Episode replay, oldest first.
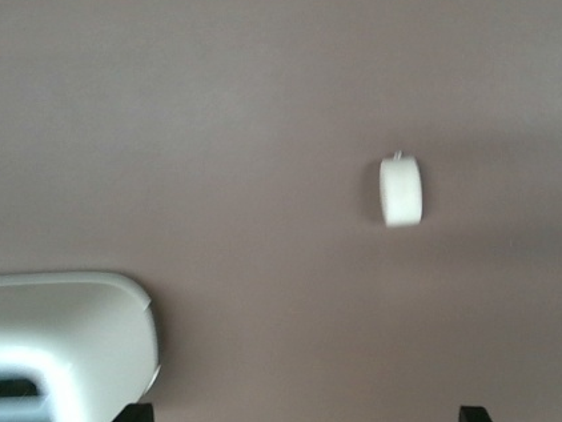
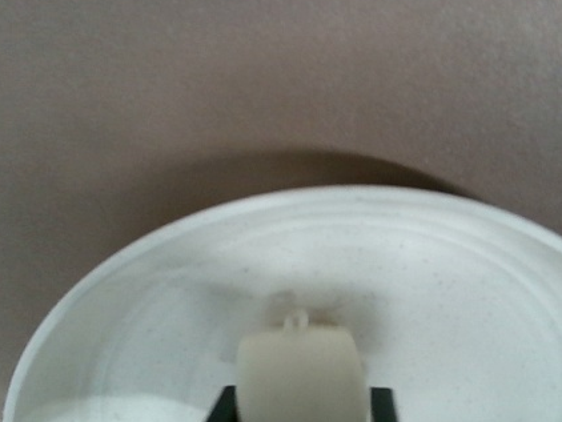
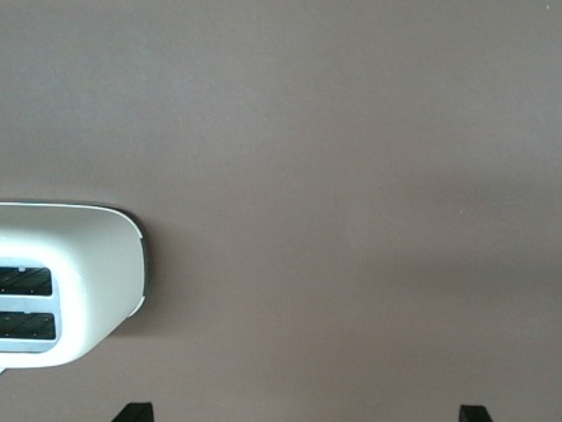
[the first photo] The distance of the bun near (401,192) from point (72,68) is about 33.3 cm.
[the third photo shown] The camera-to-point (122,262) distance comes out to 56.1 cm.
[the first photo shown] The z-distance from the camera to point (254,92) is 50.6 cm.
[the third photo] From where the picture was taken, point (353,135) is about 59.3 cm away.
